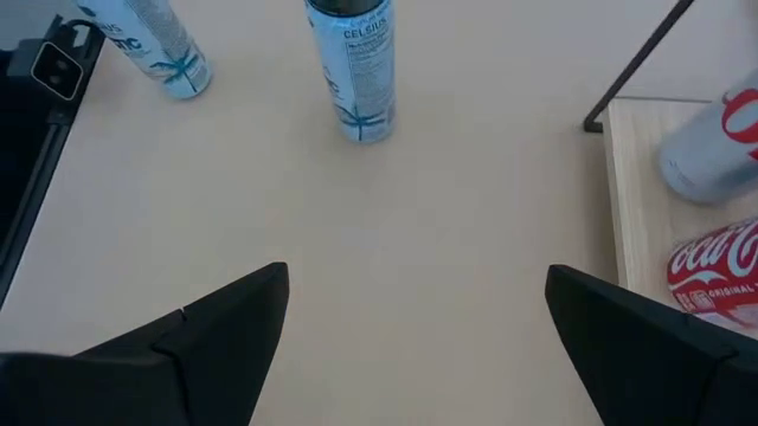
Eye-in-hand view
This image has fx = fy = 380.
Should the silver beverage can near column 708, row 152 go down or up in the frame in order to reach the red can near column 712, row 272?
1) down
2) up
Answer: 1) down
The red can near column 712, row 272 left of the jaws?
1) No
2) Yes
Answer: 1) No
Would a 60 millimetres advance along the gripper axis move the fingertips beyond the level of the red can near column 712, row 272?
1) Yes
2) No
Answer: 2) No
To avoid a collision with the silver beverage can near column 708, row 152, should the gripper sidestep left or right?
1) left
2) right
Answer: 1) left
